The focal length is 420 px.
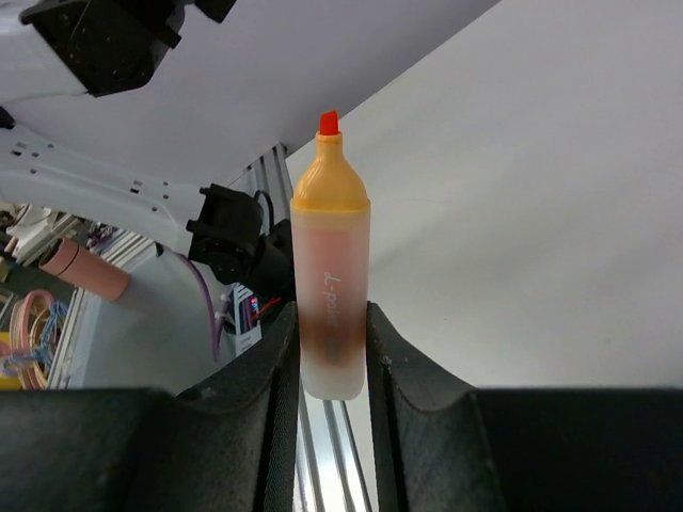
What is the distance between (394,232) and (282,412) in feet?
1.337

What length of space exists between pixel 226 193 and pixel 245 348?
19.6 cm

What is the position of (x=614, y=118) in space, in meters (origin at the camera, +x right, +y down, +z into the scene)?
(0.266, -0.134, 0.401)

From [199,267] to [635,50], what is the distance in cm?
63.0

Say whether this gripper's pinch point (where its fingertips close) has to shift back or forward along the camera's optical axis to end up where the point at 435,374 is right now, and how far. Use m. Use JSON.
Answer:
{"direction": "back", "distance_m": 0.063}

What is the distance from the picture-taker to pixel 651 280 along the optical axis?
12.30 inches

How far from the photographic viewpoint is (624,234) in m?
0.340

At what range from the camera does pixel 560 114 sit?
43.8 cm

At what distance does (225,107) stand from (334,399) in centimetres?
64.0

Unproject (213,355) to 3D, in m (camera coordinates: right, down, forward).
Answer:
(-0.162, 0.127, 0.536)

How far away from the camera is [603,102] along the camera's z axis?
0.416m

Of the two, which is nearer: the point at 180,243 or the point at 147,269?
the point at 180,243

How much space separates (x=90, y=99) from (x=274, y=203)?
0.319m

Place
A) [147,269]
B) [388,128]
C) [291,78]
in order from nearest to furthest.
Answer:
[388,128]
[291,78]
[147,269]

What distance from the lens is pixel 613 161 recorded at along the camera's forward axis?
37.9 cm

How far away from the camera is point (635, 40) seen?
43.4 cm

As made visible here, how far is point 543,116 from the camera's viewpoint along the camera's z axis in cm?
45.0

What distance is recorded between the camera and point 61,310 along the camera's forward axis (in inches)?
54.62

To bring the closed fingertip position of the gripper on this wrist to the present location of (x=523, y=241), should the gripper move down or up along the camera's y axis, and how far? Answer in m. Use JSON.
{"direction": "up", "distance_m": 0.035}

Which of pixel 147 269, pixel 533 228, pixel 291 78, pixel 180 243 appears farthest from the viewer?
pixel 147 269

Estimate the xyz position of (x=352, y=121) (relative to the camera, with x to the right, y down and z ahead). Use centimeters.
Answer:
(2.1, -21.4, 65.6)

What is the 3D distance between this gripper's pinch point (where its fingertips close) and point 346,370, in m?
0.020

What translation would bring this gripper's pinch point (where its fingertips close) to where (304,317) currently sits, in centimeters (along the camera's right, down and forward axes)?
(-0.9, -0.1, -1.3)

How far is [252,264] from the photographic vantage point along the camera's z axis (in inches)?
18.82

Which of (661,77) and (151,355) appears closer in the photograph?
(661,77)

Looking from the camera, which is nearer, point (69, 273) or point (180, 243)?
point (180, 243)

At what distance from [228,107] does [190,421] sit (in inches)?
28.10
